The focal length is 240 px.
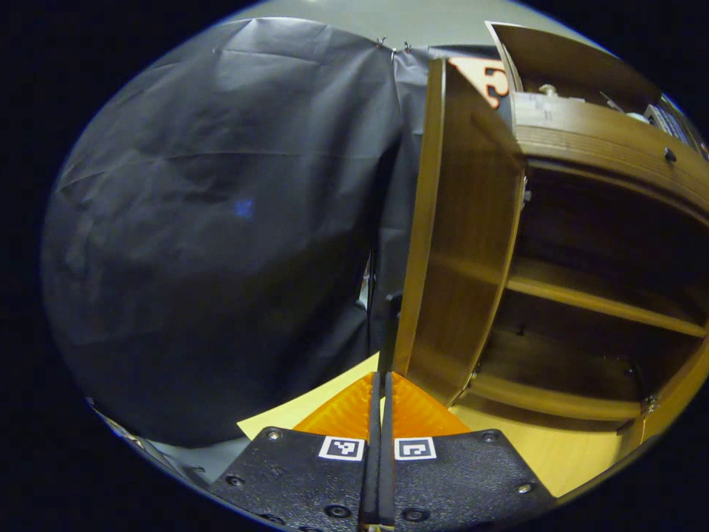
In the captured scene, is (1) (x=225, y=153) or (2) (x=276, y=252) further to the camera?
(2) (x=276, y=252)

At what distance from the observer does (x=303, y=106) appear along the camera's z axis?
0.447 meters

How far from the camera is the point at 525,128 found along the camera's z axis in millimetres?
212

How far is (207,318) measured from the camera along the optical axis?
0.445 metres

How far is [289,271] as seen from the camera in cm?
55.8

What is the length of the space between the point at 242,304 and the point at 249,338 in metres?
0.106

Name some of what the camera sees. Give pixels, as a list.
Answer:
- dark handle (391, 325)

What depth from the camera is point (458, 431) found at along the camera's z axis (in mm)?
67

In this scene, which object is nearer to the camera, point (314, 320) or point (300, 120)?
point (300, 120)

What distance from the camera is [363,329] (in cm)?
78.1

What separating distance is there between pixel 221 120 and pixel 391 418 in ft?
1.934

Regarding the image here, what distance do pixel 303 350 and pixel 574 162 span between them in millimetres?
791

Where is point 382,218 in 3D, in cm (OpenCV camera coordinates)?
(8.2, -16.5, 70.1)

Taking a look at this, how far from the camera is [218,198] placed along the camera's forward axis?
0.409m

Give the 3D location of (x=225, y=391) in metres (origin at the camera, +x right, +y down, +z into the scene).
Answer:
(-0.368, 0.378, 0.490)

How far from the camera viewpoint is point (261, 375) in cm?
56.5

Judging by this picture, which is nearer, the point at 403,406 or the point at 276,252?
the point at 403,406

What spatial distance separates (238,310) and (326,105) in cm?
61.5
